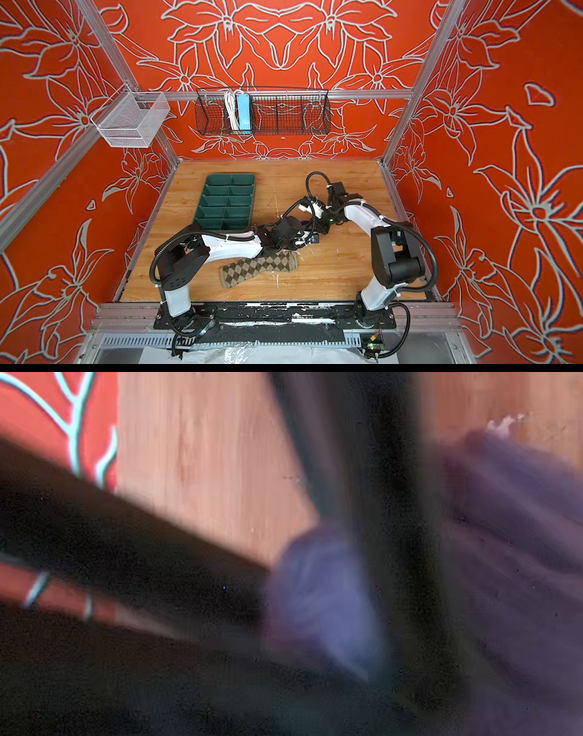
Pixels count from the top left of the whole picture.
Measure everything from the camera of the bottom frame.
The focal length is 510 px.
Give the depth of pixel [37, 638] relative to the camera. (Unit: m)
about 0.048 metres
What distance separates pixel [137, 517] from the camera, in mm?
about 73 millimetres
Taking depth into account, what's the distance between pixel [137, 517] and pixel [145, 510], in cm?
about 0.2 centimetres
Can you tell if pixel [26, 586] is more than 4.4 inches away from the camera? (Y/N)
N
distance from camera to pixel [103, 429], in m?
about 0.541 metres
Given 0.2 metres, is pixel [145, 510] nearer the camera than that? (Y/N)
Y
